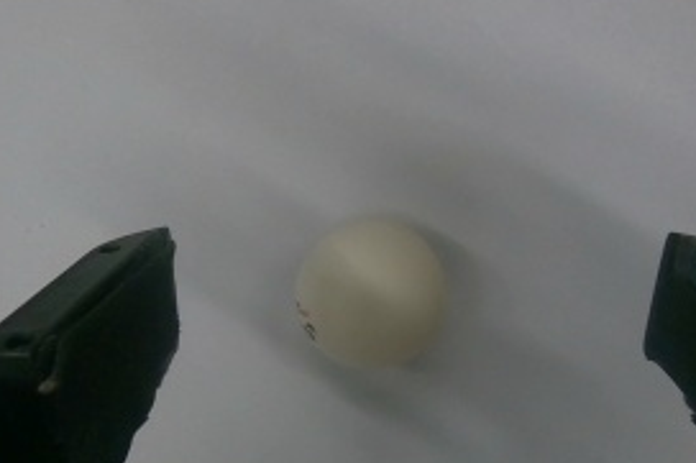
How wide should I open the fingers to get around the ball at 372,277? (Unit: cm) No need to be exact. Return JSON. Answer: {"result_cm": 4}
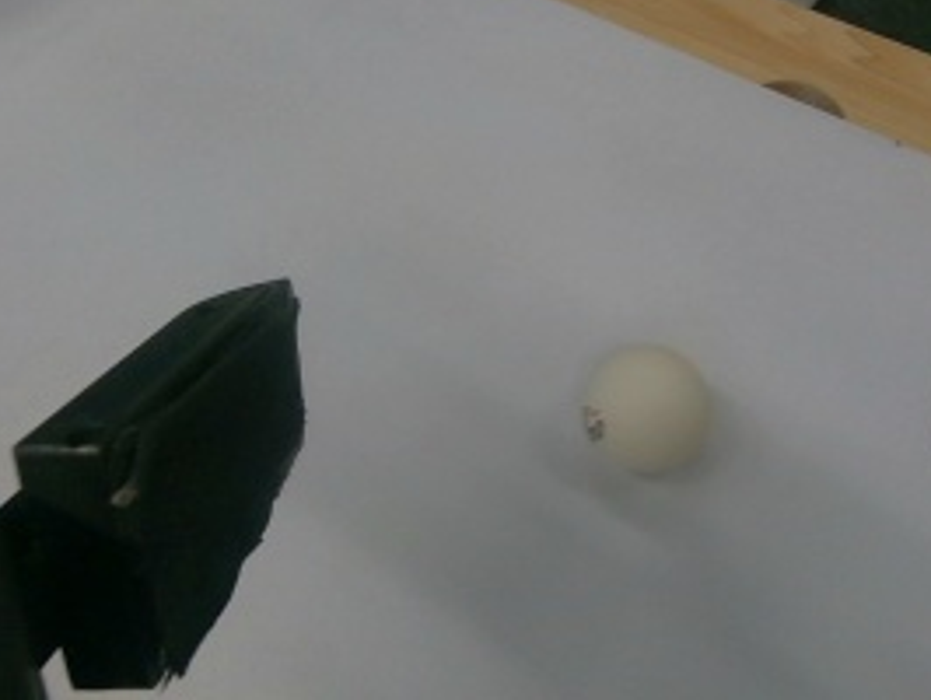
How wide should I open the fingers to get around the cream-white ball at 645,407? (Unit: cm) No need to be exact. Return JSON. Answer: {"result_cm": 4}
